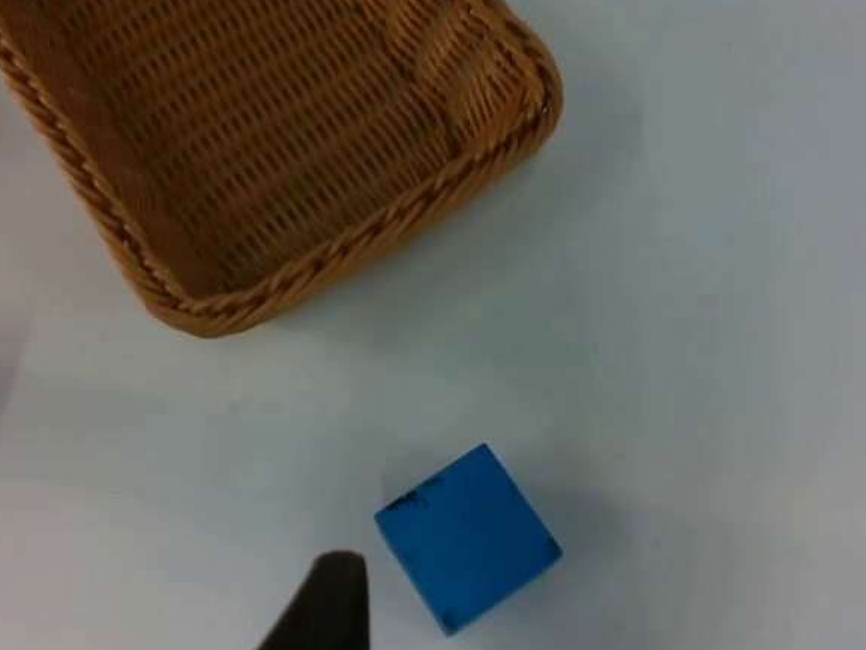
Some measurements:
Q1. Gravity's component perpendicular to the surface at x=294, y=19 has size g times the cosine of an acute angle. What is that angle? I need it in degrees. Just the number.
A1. 1

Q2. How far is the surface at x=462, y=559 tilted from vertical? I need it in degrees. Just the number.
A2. 88

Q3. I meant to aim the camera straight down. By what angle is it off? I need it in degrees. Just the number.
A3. 21

